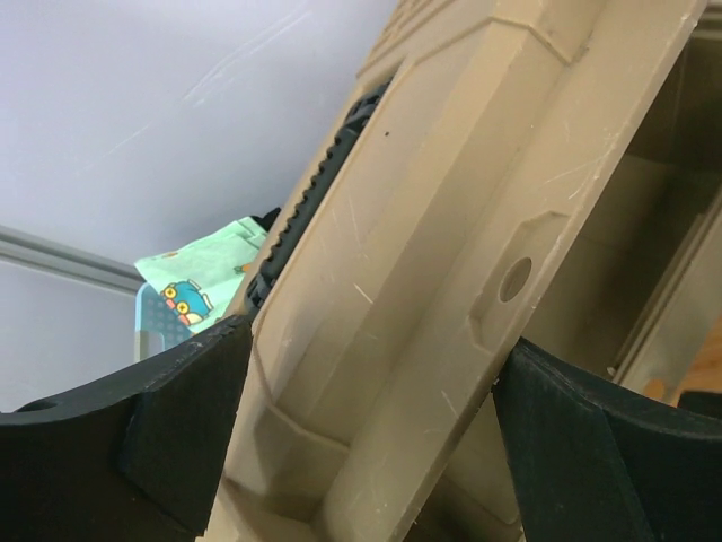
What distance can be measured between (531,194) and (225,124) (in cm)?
36.8

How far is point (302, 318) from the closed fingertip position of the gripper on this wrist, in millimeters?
23

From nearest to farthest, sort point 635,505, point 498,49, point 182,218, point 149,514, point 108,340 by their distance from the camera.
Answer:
point 635,505 < point 149,514 < point 498,49 < point 182,218 < point 108,340

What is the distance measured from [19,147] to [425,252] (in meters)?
0.452

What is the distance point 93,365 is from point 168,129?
1.168ft

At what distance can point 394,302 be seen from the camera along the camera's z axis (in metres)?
0.140

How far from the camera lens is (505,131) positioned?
139 millimetres

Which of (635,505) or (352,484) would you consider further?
(352,484)

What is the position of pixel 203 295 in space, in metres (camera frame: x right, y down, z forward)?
(-0.215, 0.026, 0.575)

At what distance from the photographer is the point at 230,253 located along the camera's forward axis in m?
0.521

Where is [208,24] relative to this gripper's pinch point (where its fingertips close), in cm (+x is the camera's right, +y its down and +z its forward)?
(-12.1, -20.9, 18.2)

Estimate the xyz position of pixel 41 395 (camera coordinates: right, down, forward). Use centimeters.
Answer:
(-39.0, 14.4, 52.0)

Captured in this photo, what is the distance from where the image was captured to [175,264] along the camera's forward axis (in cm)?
54.1

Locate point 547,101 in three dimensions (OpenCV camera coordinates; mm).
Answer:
(58, -56, 141)

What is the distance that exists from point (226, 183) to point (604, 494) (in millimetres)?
497

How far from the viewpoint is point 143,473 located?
0.270 feet

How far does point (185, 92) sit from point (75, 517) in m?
0.390

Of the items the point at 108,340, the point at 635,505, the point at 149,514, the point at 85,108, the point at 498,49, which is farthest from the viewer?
the point at 108,340

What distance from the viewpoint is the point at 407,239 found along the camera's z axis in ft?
0.451

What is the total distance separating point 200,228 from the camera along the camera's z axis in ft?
1.899

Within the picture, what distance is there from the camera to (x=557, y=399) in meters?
0.092

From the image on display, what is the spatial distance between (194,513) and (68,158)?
1.468 feet

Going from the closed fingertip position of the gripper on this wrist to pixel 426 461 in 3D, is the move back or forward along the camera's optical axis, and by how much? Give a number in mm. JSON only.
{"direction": "back", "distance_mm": 29}

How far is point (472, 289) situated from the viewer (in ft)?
0.437

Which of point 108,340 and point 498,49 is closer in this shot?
point 498,49

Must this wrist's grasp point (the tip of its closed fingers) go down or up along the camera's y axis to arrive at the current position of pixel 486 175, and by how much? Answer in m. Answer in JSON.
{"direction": "up", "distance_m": 0.050}

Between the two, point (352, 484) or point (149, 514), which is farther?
point (352, 484)
